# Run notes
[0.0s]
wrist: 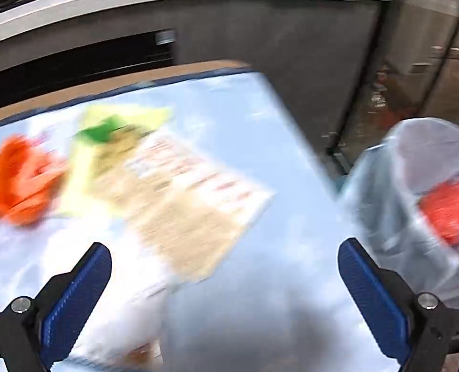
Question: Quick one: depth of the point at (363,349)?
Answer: The camera is 0.190 m from the point at (363,349).

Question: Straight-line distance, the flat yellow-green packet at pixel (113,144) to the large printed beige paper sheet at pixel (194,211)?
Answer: About 0.117 m, straight-line.

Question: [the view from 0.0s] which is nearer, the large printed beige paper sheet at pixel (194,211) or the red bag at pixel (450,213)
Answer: The large printed beige paper sheet is closest.

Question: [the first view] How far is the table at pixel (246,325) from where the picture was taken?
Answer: About 0.205 m.

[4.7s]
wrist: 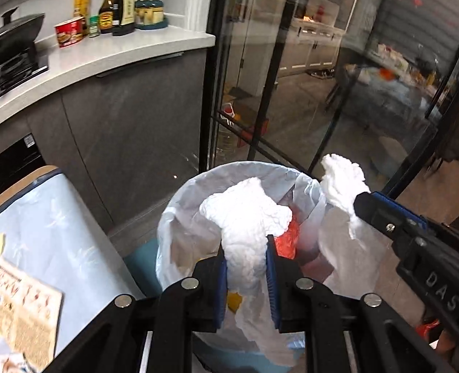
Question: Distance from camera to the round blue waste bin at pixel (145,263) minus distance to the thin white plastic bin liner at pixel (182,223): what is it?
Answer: The round blue waste bin at pixel (145,263) is farther by 0.201 m.

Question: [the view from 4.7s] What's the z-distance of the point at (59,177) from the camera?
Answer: Depth: 0.276 m.

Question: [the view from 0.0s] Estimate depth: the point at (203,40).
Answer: Estimated at 0.642 m.

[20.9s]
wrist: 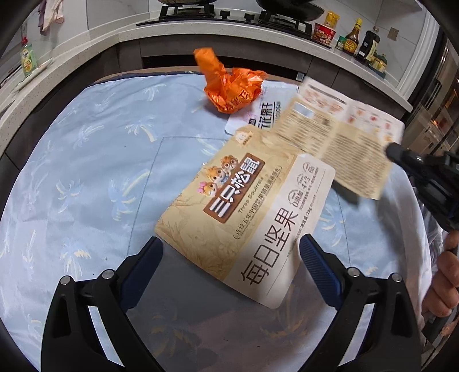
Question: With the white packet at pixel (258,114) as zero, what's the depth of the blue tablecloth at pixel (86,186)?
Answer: -0.075 m, approximately.

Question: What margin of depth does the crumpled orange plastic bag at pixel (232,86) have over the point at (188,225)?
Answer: That's about 0.038 m.

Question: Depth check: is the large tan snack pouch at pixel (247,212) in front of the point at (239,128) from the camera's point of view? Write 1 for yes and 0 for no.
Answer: 1

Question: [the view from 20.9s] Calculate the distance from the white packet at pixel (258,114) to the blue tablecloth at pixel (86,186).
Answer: ~0.215 m

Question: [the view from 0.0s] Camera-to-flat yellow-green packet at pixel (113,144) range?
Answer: 0.291 m from the camera.

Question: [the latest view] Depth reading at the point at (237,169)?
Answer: Roughly 0.153 m.

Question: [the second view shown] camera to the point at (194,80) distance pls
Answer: Roughly 0.742 m.

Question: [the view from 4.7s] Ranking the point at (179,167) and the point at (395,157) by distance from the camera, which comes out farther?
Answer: I'd go with the point at (179,167).

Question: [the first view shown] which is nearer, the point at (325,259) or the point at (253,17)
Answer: The point at (325,259), by the look of it.

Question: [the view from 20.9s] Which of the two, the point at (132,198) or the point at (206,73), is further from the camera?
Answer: That's the point at (206,73).

